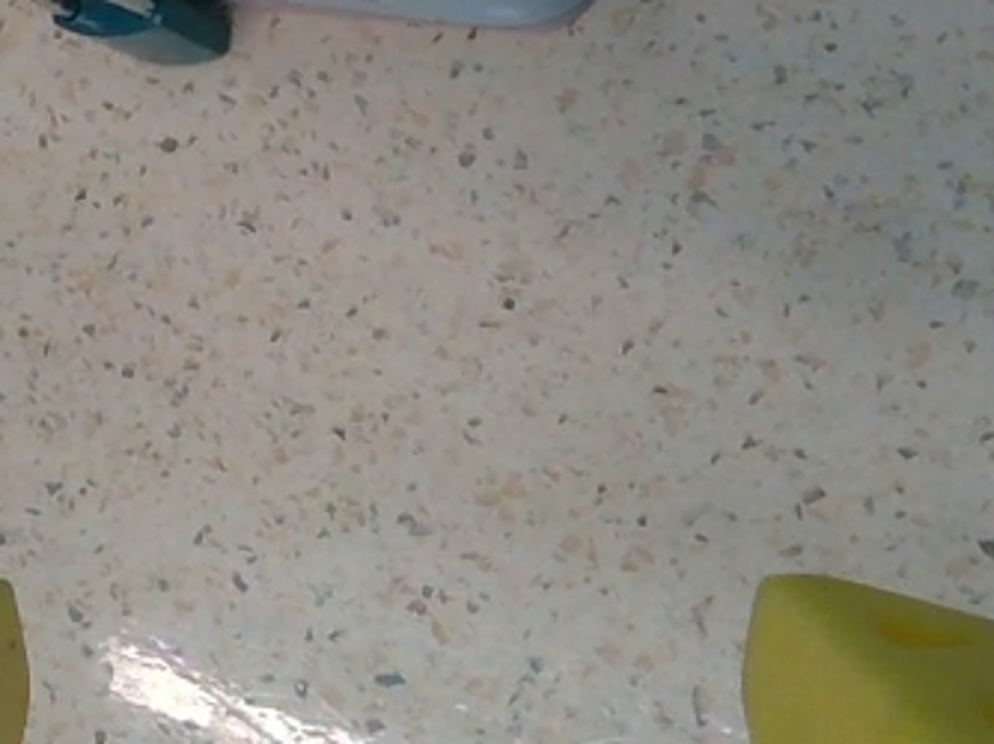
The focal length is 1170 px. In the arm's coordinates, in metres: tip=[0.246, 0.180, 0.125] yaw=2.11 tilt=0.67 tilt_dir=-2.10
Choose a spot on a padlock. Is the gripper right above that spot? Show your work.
Padlock: pixel (135, 13)
Spot straight below the gripper: (620, 473)
Offset right in the picture ≈ -0.078 m
Offset up in the picture ≈ 0.082 m
Picture right, in the arm's axes = (cos(yaw), sin(yaw)) = (cos(2.11), sin(2.11)) = (-0.513, 0.858)
Picture up, in the arm's axes = (-sin(yaw), cos(yaw)) = (-0.858, -0.513)
Move = offset right × picture right + offset up × picture up = -0.078 × (-0.513, 0.858) + 0.082 × (-0.858, -0.513) = (-0.030, -0.109) m
Target = tip + move = (0.246, 0.180) + (-0.030, -0.109) = (0.216, 0.071) m
Length of the move = √((-0.030)² + (-0.109)²) = 0.113 m
Lined up (within 0.02 m)? 0.113 ≥ 0.02, so no
